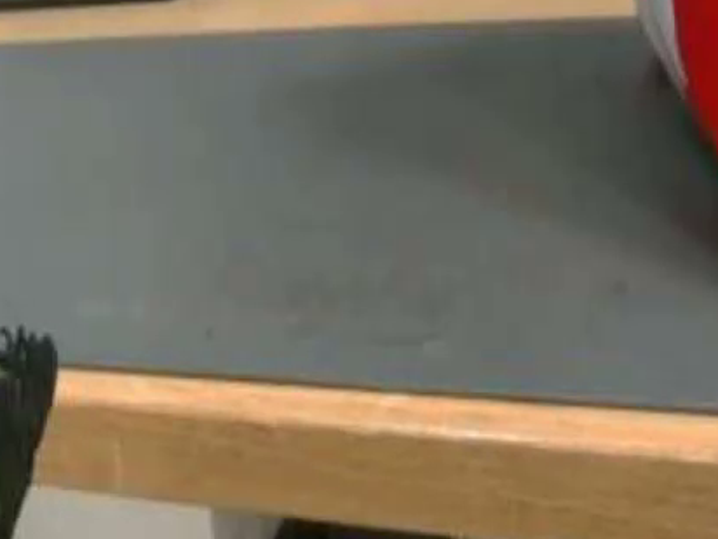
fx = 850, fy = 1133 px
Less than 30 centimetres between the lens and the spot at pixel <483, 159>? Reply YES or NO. NO
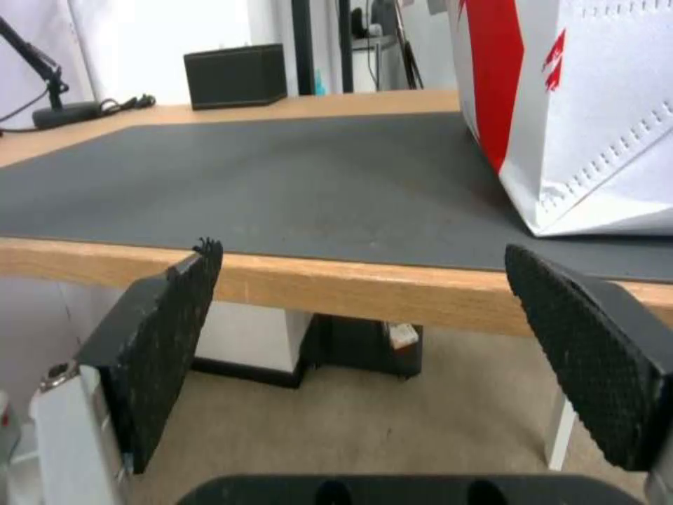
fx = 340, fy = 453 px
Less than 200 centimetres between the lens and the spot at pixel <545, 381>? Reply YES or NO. YES
